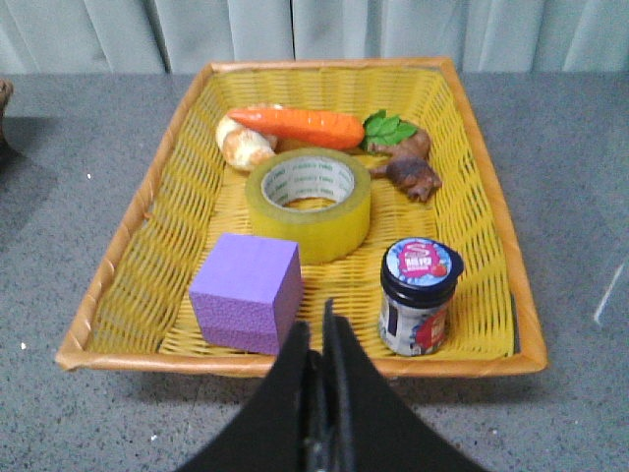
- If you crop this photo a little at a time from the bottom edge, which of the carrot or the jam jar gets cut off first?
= the jam jar
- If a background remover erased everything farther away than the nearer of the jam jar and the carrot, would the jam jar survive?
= yes
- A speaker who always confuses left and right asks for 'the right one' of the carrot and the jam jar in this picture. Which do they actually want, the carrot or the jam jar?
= the carrot
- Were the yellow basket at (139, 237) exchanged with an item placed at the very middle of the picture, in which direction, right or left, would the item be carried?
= left
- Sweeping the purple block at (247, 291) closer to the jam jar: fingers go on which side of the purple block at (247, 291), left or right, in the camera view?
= left
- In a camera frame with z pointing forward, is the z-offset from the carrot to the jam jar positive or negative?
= negative
